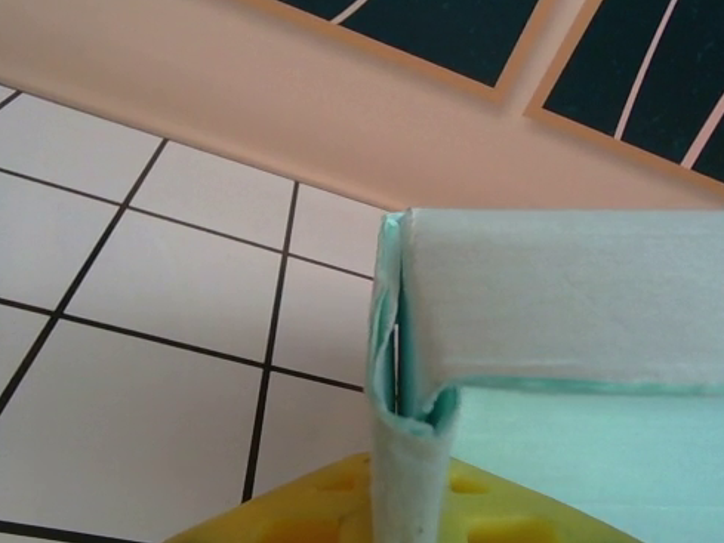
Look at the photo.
**Question:** What's the depth of the folded wall @ x=627, y=308 in this frame?
**Answer:** 5.4 cm

**Question:** Give me the range from the camera to point x=406, y=524.
**Answer:** 4.9 cm

**Question:** Depth reading at point x=83, y=40?
**Answer:** 43.2 cm

**Question:** How far off is the folded wall @ x=627, y=308 from point x=83, y=40?
**Answer:** 47.3 cm

**Question:** At what distance from the camera does point x=603, y=42 appear?
**Answer:** 43.2 cm

